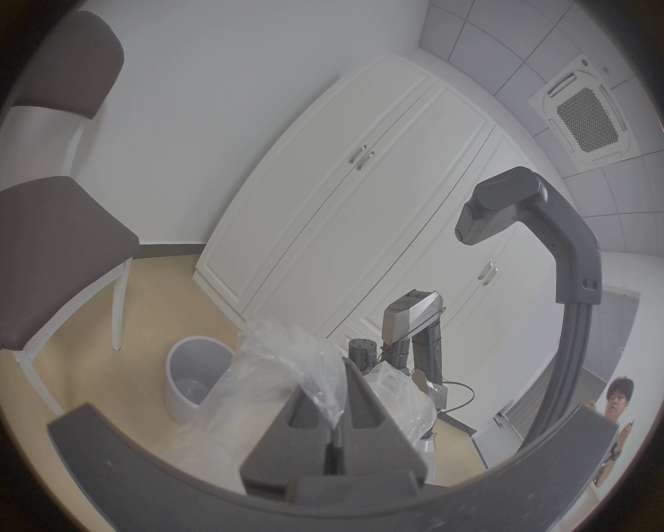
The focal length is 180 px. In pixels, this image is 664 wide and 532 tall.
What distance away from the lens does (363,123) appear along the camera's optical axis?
2.265 feet

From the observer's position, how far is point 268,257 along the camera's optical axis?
80.7 cm

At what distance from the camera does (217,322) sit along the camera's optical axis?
805 millimetres

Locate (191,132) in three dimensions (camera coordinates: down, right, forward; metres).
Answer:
(-0.558, -0.582, 0.508)

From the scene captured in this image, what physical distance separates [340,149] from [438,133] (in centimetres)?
48.0

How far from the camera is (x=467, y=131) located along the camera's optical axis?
2.011ft

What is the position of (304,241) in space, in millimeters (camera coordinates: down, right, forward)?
(-109, -120, 780)

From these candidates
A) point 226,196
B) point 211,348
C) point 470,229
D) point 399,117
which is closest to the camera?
point 470,229

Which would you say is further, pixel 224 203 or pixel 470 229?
pixel 224 203

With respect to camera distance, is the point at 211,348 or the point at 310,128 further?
the point at 310,128

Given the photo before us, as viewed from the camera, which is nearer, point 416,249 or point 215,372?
point 215,372

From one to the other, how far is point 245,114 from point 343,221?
0.729 metres

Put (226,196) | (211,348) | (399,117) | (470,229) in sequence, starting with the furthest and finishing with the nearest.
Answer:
1. (226,196)
2. (399,117)
3. (211,348)
4. (470,229)

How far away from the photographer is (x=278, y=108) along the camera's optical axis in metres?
0.771

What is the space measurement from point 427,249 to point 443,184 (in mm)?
307

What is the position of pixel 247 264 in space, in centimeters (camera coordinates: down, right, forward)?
(-1.1, -40.8, 82.5)

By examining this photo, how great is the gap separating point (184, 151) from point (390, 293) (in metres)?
1.096

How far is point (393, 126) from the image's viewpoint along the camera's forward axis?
67.3 cm

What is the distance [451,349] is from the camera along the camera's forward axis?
28.94 inches

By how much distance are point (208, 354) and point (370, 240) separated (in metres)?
0.733

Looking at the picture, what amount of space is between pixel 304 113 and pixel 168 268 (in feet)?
3.606

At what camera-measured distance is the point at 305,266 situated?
0.789 meters

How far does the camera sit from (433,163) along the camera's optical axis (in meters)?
0.667
